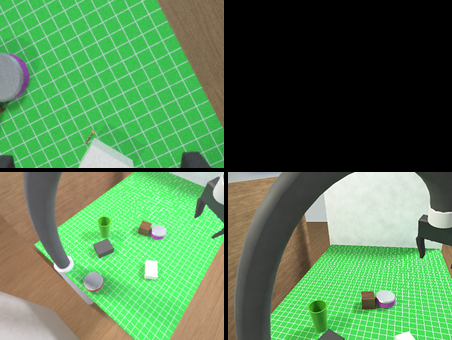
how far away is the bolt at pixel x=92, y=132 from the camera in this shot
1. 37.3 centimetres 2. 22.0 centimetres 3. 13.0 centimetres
1
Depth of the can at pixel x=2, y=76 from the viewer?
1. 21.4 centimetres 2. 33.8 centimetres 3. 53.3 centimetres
2
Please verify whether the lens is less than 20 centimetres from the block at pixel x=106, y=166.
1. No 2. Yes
1
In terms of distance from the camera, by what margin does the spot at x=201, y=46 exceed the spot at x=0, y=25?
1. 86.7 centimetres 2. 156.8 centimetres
1
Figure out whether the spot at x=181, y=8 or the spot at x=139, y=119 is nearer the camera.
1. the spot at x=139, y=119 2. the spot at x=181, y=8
1
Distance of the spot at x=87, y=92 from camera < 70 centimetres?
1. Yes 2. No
1
